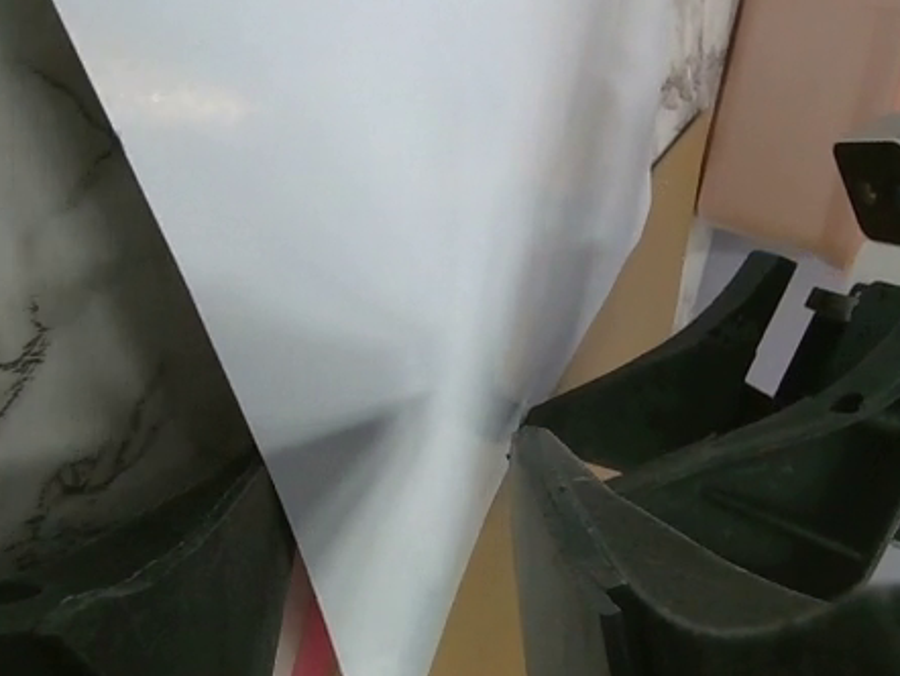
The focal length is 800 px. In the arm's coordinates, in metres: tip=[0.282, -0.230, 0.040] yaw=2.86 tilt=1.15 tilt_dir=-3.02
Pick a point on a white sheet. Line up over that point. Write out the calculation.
White sheet: at (377, 64)
Going straight down, the gripper lands at: (300, 416)
Gap right in the image ≈ 0.036 m
Gap up in the image ≈ 0.062 m
Image right, in the arm's axes = (cos(yaw), sin(yaw)) = (cos(2.86), sin(2.86)) = (-0.961, 0.278)
Image up, in the arm's axes = (-sin(yaw), cos(yaw)) = (-0.278, -0.961)
Move = gap right × image right + gap up × image up = 0.036 × (-0.961, 0.278) + 0.062 × (-0.278, -0.961) = (-0.052, -0.050) m
Target = tip + move = (0.282, -0.230) + (-0.052, -0.050) = (0.230, -0.280) m
Distance to move = √((-0.052)² + (-0.050)²) = 0.072 m
Lined up before moving (within 0.02 m)? 0.072 ≥ 0.02, so no
